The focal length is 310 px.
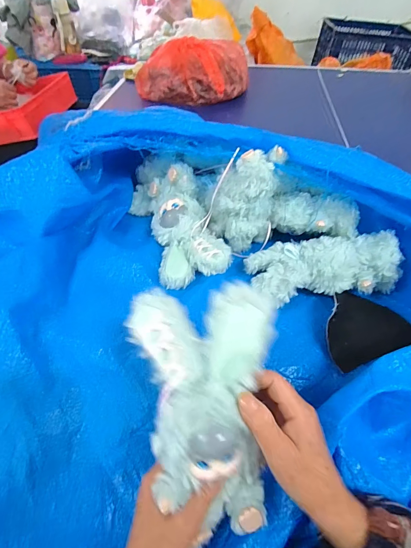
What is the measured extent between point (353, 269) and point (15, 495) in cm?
50.2

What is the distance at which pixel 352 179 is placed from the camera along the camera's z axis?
1.423 ft

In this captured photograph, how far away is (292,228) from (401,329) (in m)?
0.214

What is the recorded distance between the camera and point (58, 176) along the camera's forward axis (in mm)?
466

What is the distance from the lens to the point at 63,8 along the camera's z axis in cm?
130.2

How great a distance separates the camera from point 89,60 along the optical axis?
4.608 feet

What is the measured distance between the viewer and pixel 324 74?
1182 mm

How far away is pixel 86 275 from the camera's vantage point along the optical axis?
1.535 ft

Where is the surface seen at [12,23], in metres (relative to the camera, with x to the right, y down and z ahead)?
(-0.811, -1.049, 1.305)

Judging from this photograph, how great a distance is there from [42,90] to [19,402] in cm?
110.2

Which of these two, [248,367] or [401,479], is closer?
[248,367]

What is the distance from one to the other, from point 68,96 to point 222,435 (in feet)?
4.304

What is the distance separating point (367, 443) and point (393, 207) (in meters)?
0.300

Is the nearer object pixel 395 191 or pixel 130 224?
pixel 395 191

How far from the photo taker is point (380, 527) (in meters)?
0.235

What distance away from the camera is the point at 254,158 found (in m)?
0.455

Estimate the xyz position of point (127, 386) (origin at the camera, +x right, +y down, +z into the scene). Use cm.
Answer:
(-9.6, 13.9, 38.3)

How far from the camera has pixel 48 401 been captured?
14.90 inches

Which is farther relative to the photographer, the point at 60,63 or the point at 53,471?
the point at 60,63

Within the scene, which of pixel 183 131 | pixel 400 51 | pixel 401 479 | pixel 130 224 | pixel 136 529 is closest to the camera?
pixel 136 529

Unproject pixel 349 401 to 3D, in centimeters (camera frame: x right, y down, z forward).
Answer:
(14.4, 12.7, 31.0)

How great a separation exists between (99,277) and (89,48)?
1.468 metres

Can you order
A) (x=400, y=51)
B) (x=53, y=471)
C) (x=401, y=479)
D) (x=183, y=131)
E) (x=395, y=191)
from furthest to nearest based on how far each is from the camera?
(x=400, y=51) → (x=183, y=131) → (x=395, y=191) → (x=53, y=471) → (x=401, y=479)
